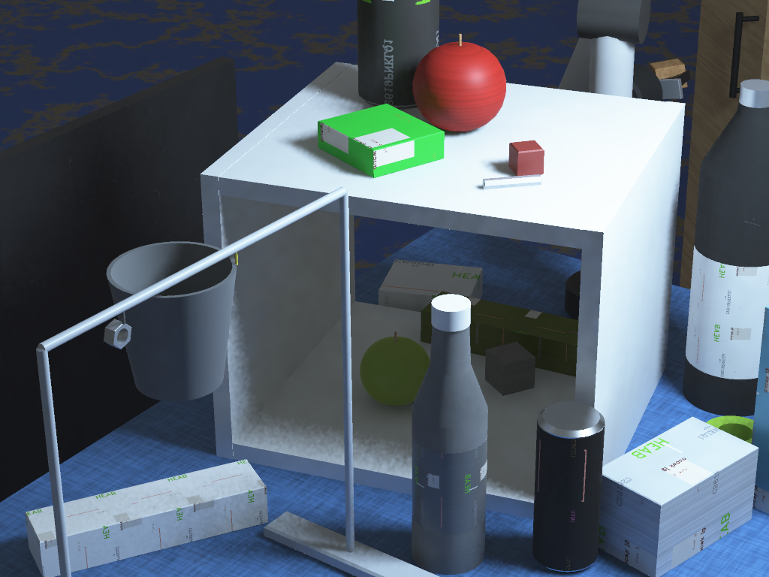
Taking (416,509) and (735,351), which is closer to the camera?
(416,509)

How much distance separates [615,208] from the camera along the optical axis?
1387mm

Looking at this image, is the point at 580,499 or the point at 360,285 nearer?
the point at 580,499

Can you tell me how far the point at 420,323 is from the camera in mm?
1771

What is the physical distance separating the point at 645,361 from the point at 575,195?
0.256m

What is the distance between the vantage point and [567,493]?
1.377 m

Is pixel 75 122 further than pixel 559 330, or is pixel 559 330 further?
pixel 75 122

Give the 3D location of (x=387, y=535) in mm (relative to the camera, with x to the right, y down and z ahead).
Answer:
(2, 206, 1465)

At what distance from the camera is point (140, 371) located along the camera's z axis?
1204 mm

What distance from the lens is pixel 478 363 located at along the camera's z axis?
1.696m

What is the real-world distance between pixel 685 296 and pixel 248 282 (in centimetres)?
53.9

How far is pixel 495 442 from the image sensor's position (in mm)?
1564

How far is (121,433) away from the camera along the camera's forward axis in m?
1.614

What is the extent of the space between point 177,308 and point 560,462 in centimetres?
36.3

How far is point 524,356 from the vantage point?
1.636 metres

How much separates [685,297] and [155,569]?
699 millimetres

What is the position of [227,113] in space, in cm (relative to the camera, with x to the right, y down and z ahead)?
(-19.3, -21.6, 215.6)
